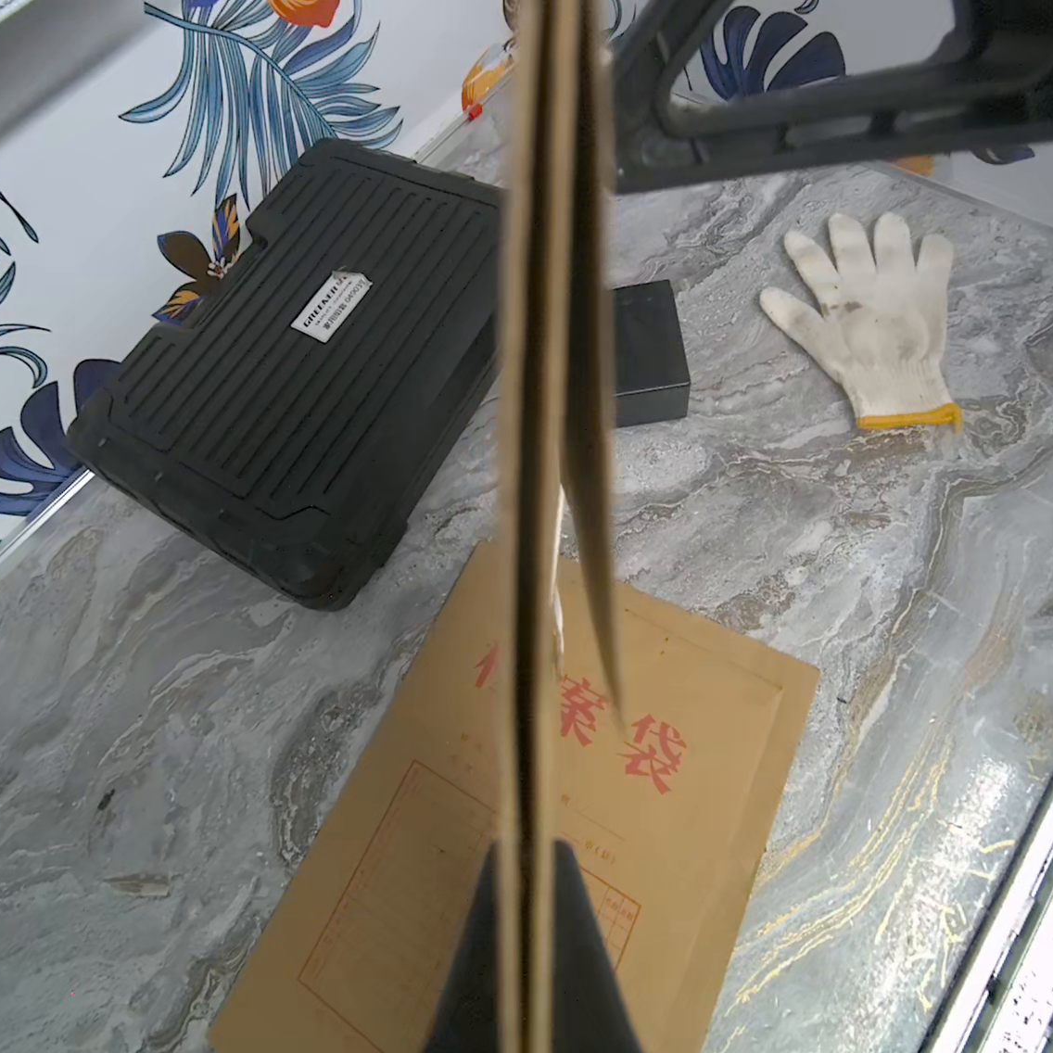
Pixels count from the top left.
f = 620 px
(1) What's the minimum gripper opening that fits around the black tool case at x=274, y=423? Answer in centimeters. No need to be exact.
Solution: 24 centimeters
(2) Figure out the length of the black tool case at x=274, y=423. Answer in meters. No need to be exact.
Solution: 0.35 meters
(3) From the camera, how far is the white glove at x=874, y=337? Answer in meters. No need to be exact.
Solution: 0.50 meters
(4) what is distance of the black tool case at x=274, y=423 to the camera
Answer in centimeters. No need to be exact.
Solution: 46 centimeters
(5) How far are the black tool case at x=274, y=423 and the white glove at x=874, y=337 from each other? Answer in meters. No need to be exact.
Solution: 0.47 meters
